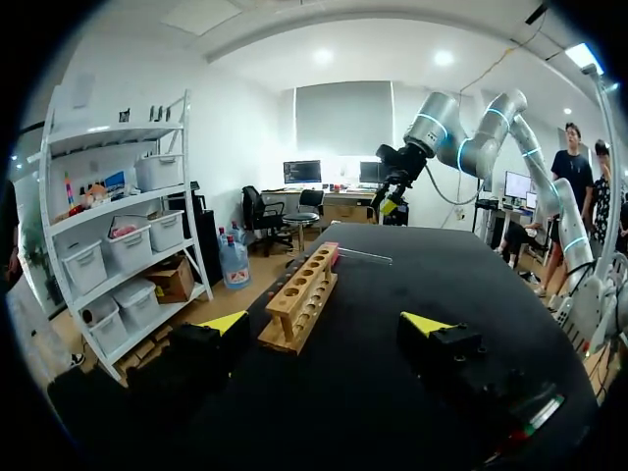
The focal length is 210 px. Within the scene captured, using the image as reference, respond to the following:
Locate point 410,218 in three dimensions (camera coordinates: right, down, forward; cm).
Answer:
(122.5, -30.0, 272.2)

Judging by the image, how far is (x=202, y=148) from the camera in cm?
175.6

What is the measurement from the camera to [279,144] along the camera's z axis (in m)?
3.02

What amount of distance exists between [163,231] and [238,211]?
1436mm

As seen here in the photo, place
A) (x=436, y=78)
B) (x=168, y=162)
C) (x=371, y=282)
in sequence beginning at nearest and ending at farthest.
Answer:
(x=371, y=282)
(x=168, y=162)
(x=436, y=78)

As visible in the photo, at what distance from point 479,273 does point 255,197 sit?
244.2 centimetres

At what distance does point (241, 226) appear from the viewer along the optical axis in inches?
100.75

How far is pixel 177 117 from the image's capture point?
1354 millimetres

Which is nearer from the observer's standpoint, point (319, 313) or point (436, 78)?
point (319, 313)

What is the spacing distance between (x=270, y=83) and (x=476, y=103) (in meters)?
2.94

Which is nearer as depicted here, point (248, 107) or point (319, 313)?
point (319, 313)

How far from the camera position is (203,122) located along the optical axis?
1.67 m

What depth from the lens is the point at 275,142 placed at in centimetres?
293.7

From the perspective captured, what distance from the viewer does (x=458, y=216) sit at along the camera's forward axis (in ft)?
8.22

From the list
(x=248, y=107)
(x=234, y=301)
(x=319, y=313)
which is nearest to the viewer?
(x=319, y=313)

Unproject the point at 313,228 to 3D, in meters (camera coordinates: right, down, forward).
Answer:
(-0.157, -0.181, 3.248)

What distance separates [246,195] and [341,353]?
92.32 inches

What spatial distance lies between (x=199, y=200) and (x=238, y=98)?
1.46 meters

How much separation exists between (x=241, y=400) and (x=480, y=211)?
312.6 cm

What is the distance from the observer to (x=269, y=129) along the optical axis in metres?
2.73

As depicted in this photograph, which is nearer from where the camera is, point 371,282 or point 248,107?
point 371,282

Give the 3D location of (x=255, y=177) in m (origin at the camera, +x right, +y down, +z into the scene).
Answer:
(-0.946, -0.872, 2.685)

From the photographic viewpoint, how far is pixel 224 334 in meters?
0.08
